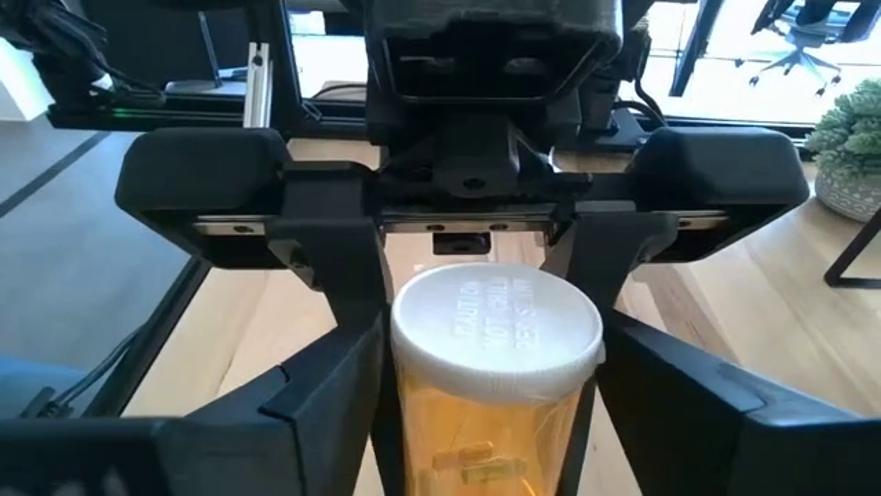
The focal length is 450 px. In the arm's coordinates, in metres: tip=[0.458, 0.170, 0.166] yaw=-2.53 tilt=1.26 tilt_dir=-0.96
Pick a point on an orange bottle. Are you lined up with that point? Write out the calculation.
Orange bottle: at (489, 393)
Going straight down, the gripper lands at: (491, 324)
Offset right in the picture ~ -0.003 m
Offset up in the picture ~ -0.026 m
Picture right, in the arm's axes = (cos(yaw), sin(yaw)) = (cos(-2.53), sin(-2.53)) = (-0.819, -0.574)
Picture up, in the arm's axes = (-sin(yaw), cos(yaw)) = (0.574, -0.819)
Move = offset right * picture right + offset up * picture up = -0.003 * (-0.819, -0.574) + (-0.026) * (0.574, -0.819) = (-0.012, 0.023) m
Goal = tip + move = (0.458, 0.170) + (-0.012, 0.023) = (0.446, 0.193) m
Length of the move = sqrt((-0.012)**2 + 0.023**2) = 0.026 m
Lined up (within 0.02 m)? 0.026 >= 0.02, so no
